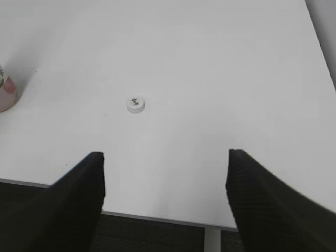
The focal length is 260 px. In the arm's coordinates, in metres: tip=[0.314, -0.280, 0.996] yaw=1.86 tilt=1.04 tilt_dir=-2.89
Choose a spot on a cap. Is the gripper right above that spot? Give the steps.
Cap: pixel (135, 104)
Where the gripper would land: (152, 249)
Offset right in the picture ≈ -0.032 m
Offset up in the picture ≈ 0.216 m
Picture right, in the arm's axes = (cos(yaw), sin(yaw)) = (cos(1.86), sin(1.86)) = (-0.285, 0.958)
Picture up, in the arm's axes = (-sin(yaw), cos(yaw)) = (-0.958, -0.285)
Move = offset right × picture right + offset up × picture up = -0.032 × (-0.285, 0.958) + 0.216 × (-0.958, -0.285) = (-0.198, -0.092) m
New position = tip + move = (0.314, -0.280) + (-0.198, -0.092) = (0.116, -0.372) m
Length of the move = √((-0.198)² + (-0.092)²) = 0.218 m
Lined up (within 0.02 m)? 0.218 ≥ 0.02, so no
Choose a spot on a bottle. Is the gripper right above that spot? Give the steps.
Bottle: pixel (6, 92)
Where the gripper would land: (152, 249)
Offset right in the picture ≈ -0.235 m
Offset up in the picture ≈ 0.223 m
Picture right, in the arm's axes = (cos(yaw), sin(yaw)) = (cos(1.86), sin(1.86)) = (-0.285, 0.958)
Picture up, in the arm's axes = (-sin(yaw), cos(yaw)) = (-0.958, -0.285)
Move = offset right × picture right + offset up × picture up = -0.235 × (-0.285, 0.958) + 0.223 × (-0.958, -0.285) = (-0.147, -0.289) m
New position = tip + move = (0.314, -0.280) + (-0.147, -0.289) = (0.167, -0.569) m
Length of the move = √((-0.147)² + (-0.289)²) = 0.324 m
Lined up (within 0.02 m)? 0.324 ≥ 0.02, so no
